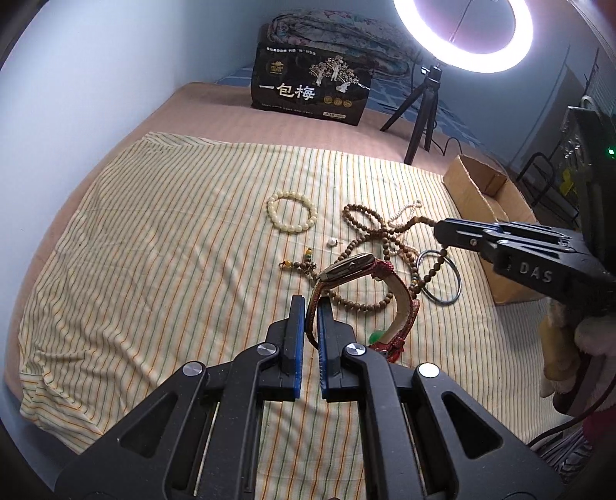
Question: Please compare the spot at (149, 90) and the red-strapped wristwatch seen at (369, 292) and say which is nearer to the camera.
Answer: The red-strapped wristwatch seen at (369, 292)

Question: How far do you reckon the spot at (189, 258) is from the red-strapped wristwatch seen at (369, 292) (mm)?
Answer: Roughly 180 mm

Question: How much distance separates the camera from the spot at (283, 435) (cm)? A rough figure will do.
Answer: Roughly 14 cm

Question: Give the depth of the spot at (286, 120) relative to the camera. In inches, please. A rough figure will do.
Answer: Roughly 16 in

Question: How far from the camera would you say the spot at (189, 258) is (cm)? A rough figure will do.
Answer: Roughly 21 cm

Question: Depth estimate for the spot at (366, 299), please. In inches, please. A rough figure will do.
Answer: Roughly 9 in

